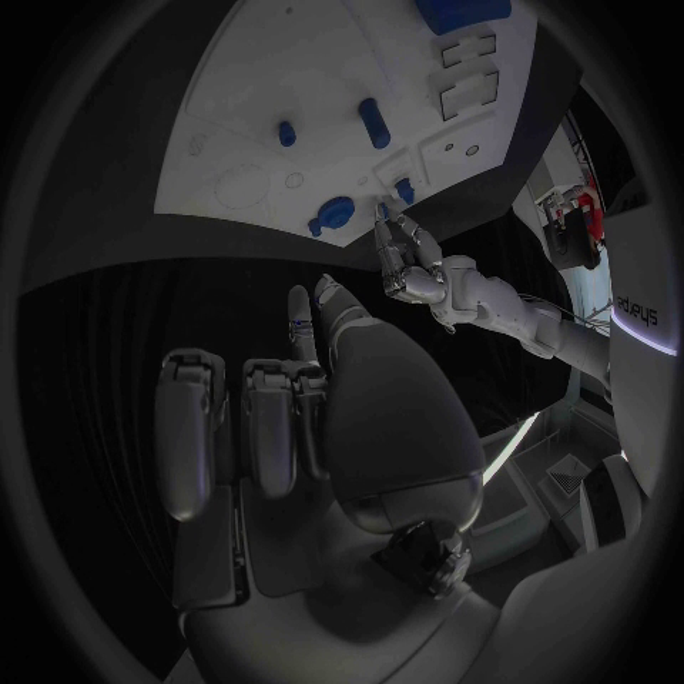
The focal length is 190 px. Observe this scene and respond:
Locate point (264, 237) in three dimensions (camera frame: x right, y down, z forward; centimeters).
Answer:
(-12.3, -14.0, 29.1)

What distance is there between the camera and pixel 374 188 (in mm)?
259

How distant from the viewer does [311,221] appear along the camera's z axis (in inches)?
11.35

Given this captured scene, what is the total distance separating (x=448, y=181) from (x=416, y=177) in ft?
0.28

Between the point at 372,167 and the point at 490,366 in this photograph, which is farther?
the point at 490,366

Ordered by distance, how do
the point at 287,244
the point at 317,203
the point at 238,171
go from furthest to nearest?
the point at 287,244 → the point at 317,203 → the point at 238,171

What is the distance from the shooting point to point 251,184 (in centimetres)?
17.3

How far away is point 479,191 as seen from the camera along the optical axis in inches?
13.02

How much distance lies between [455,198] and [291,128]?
417 mm

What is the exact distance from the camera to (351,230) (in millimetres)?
379

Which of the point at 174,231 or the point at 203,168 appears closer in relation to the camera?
the point at 203,168

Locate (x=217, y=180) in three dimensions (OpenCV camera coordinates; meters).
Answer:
(-0.121, -0.130, 0.144)

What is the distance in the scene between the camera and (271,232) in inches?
11.27

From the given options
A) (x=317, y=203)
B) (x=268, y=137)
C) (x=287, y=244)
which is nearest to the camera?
(x=268, y=137)

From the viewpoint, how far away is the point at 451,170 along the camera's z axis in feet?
0.78

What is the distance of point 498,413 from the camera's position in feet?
3.37

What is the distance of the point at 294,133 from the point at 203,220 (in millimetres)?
150

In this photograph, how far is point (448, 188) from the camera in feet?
1.01

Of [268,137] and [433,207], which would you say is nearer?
[268,137]

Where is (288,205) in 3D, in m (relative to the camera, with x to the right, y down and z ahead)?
(-0.068, -0.151, 0.237)

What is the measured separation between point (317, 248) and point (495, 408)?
1.37m

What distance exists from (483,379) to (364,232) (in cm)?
109.9

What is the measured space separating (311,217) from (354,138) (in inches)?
5.70
